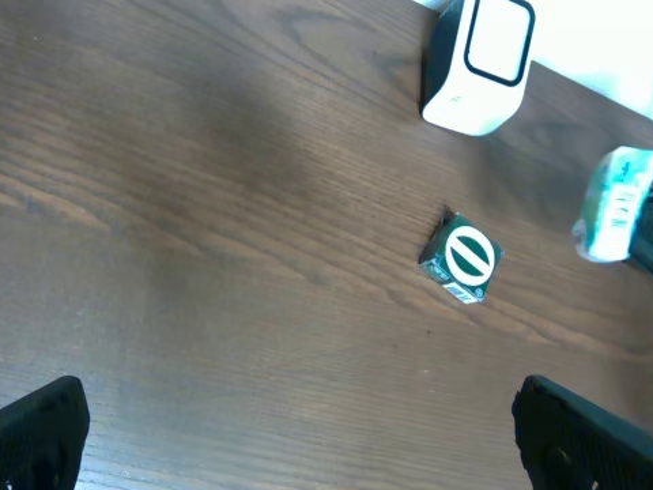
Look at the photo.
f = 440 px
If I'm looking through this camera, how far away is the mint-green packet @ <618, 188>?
11.3 in.
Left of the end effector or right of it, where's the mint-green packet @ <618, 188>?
Right.
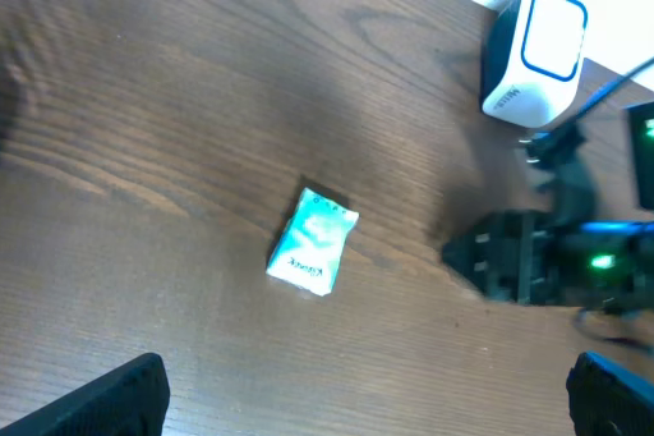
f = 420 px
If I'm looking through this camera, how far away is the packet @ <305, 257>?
12.9 in.
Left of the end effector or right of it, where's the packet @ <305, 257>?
Left.
